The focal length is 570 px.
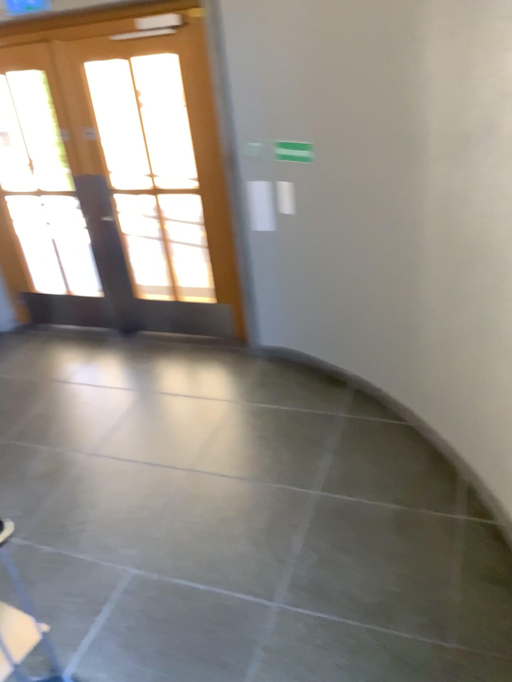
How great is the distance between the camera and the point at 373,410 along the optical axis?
141 inches

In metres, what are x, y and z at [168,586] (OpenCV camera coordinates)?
(-0.40, 1.15, 2.61)

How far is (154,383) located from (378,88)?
8.01 ft

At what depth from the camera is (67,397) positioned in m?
4.09

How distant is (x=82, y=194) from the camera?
4.38m

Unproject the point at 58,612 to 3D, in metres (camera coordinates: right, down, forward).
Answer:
(-0.87, 1.24, 2.55)

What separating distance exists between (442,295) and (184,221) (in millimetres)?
2133

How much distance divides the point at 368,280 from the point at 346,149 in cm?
75

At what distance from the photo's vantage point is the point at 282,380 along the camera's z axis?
3990mm

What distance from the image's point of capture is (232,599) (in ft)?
8.23

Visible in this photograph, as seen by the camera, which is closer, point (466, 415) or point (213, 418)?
point (466, 415)

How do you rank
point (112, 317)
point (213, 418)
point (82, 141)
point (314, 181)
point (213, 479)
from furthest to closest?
point (112, 317) → point (82, 141) → point (213, 418) → point (314, 181) → point (213, 479)

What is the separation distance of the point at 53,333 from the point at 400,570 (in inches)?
141

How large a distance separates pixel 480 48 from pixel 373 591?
7.35ft

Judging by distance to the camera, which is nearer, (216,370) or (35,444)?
(35,444)

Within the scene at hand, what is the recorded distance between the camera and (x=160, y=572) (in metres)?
2.68

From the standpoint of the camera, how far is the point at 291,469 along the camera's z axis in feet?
10.5

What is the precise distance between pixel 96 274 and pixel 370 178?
2.57m

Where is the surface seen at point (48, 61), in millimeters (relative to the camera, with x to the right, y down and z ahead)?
(-1418, -1868, 3924)

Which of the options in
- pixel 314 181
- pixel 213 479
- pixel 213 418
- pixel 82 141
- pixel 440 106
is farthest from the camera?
pixel 82 141

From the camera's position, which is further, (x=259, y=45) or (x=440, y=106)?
(x=259, y=45)

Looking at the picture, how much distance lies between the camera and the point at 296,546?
8.94 ft

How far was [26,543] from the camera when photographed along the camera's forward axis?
9.59 ft
